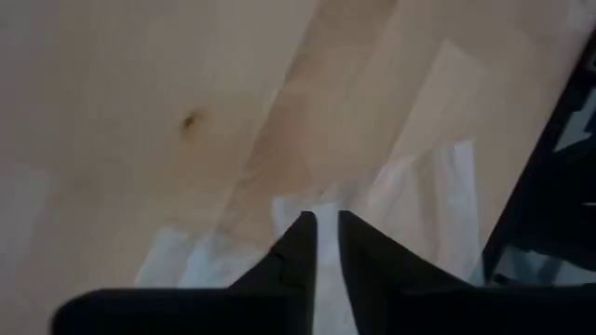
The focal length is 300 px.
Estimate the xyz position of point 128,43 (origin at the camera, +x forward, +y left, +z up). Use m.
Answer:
(0.151, 0.087, 0.064)

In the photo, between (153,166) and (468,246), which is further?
(468,246)

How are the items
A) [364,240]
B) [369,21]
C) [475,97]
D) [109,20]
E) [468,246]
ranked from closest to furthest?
[364,240] → [109,20] → [369,21] → [475,97] → [468,246]

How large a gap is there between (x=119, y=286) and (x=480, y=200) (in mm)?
255

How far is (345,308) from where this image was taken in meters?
0.21

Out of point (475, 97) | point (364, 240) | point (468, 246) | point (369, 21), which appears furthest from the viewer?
point (468, 246)

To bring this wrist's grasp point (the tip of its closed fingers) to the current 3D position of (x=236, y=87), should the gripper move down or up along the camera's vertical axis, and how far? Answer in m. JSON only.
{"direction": "up", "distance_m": 0.065}

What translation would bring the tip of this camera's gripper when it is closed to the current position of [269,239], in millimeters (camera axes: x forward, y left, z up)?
(80, 29, -25)

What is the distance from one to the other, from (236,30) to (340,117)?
0.257 feet

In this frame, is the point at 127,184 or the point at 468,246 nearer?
the point at 127,184

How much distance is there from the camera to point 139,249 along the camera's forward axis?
0.17m

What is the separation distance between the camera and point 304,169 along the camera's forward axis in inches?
7.40

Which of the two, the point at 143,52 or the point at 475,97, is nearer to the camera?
the point at 143,52

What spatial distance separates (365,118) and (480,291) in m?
0.17

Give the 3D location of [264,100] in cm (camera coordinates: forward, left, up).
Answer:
(17.4, 2.0, 4.1)

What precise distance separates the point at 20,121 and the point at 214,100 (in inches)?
3.62

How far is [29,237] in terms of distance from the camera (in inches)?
6.04

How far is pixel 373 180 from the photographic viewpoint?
0.20 m

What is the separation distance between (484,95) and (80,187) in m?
0.26

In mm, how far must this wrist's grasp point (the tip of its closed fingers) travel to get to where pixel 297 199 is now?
81

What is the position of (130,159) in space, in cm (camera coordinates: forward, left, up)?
(16.0, 9.0, 0.6)

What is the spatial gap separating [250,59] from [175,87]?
4.3 cm

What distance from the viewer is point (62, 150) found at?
0.495ft

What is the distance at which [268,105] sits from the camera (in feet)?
0.58

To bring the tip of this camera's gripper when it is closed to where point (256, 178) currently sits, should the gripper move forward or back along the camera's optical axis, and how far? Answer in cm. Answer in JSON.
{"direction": "forward", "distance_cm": 7.1}

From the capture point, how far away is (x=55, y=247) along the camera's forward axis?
0.516 ft

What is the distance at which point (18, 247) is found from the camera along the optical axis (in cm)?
15.3
